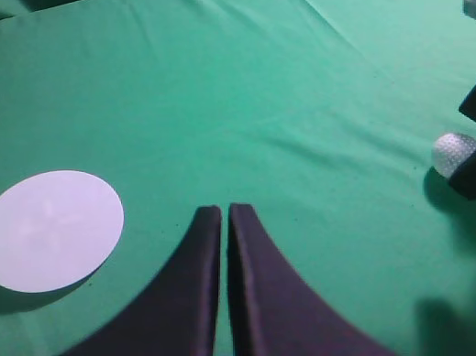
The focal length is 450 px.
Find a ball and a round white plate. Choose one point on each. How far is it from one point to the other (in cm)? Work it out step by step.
Ball: pixel (453, 147), depth ≈ 37.2 cm
Round white plate: pixel (51, 228), depth ≈ 38.3 cm
Gap across the image ≈ 34.0 cm
Depth gap = 38.3 - 37.2 = 1.1 cm
Distance = √(gap across the image² + depth gap²) = √(34.0² + 1.1²) = 34.0 cm
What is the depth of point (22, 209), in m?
0.40
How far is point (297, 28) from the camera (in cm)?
57.9
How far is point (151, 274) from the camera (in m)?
0.35
